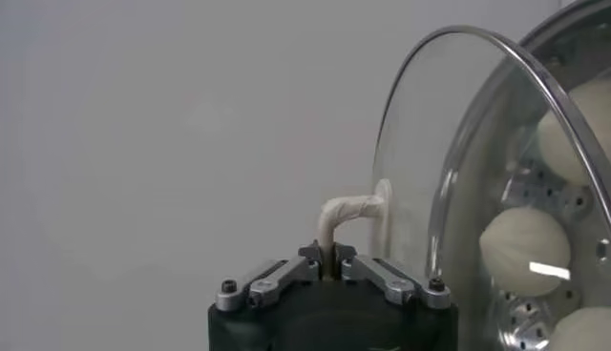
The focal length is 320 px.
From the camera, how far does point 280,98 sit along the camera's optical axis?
0.519 meters

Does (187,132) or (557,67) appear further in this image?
(187,132)

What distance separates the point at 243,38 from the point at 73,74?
0.279 m

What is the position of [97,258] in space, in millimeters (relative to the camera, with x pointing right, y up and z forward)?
(-324, -127, 482)

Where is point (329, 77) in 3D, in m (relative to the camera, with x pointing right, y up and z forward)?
(0.038, 0.164, 0.521)

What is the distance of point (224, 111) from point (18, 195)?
1.121ft

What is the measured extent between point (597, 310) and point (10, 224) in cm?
68.6

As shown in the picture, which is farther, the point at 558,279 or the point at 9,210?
the point at 9,210

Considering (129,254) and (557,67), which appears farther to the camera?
(129,254)

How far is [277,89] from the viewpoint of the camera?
519 mm

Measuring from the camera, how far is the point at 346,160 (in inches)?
20.53

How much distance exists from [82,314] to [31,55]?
1.355ft

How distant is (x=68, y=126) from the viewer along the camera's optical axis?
1.626 ft

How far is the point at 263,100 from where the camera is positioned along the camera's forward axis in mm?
517

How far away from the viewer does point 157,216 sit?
0.495m

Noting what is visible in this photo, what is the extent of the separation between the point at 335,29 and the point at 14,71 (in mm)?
514

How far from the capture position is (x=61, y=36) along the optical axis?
1.633 ft

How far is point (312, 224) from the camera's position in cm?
51.8

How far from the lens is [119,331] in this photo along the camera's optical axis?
480 mm

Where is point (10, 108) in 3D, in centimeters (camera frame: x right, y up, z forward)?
(-46.4, 10.7, 48.7)

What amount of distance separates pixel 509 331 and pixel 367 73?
402 mm
